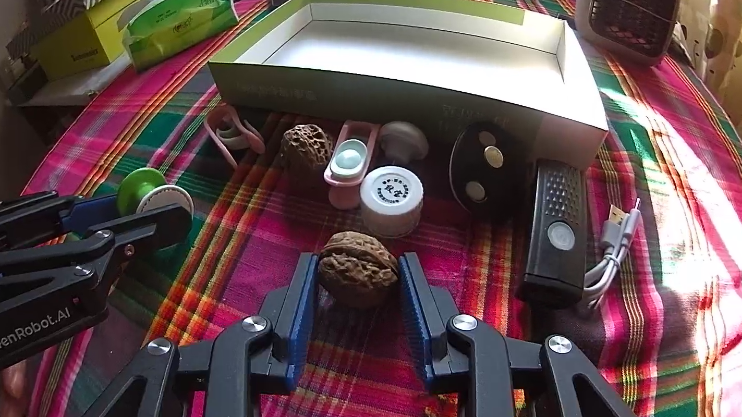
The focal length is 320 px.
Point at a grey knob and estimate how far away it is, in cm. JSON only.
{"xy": [402, 138], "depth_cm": 15.0}
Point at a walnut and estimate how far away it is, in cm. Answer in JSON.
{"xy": [357, 270], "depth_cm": 10.6}
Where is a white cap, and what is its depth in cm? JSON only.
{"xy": [391, 197], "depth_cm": 13.0}
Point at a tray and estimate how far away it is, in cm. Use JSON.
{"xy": [571, 103], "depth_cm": 17.6}
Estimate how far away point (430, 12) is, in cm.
24.6
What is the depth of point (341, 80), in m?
0.163
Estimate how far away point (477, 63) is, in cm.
22.0
